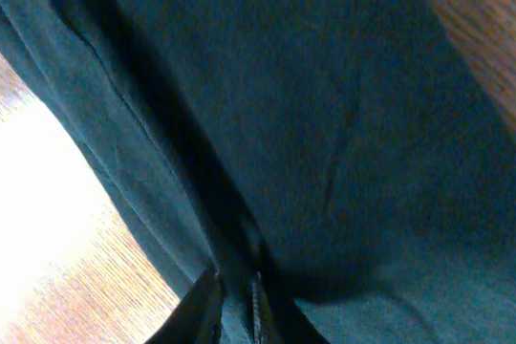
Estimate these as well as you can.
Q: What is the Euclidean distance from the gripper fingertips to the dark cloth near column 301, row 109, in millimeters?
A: 56mm
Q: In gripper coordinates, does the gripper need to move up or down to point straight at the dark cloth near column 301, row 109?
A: up
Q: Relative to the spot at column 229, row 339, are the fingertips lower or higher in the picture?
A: higher
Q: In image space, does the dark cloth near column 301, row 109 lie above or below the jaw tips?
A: above
